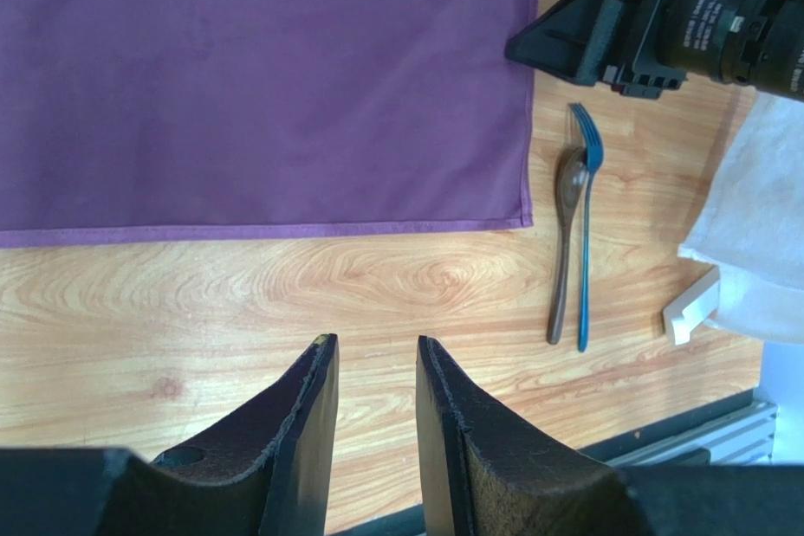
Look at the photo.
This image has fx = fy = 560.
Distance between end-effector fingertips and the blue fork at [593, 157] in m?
Around 0.368 meters to the blue fork at [593, 157].
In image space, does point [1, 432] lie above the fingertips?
No.
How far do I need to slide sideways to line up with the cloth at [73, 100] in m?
Around 0.142 meters left.
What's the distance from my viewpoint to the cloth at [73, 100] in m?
The depth is 0.257 meters.
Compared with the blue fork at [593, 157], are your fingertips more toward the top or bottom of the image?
The fingertips are closer to the bottom edge than the blue fork at [593, 157].
